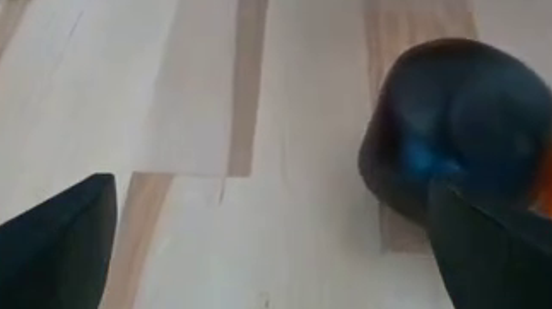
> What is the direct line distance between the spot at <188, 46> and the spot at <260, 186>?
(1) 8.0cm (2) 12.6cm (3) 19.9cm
1
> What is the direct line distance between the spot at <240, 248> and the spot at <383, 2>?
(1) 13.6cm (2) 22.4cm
1
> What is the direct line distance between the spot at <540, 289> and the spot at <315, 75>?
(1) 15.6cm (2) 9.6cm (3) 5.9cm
1
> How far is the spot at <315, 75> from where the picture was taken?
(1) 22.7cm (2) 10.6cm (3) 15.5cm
1
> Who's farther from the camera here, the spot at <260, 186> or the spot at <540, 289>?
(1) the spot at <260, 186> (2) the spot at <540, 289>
1
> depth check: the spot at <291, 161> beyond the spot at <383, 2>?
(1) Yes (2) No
2
